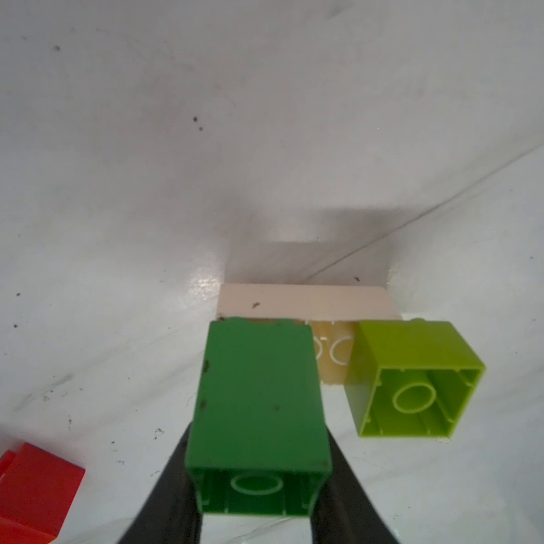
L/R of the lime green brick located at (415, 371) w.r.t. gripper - right
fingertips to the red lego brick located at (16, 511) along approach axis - 2.2 centimetres
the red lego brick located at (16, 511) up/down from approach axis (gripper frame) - 8.3 centimetres down
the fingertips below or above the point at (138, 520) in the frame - above
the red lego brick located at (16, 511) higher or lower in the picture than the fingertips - lower
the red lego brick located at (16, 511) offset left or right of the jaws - 12.1 centimetres to the left
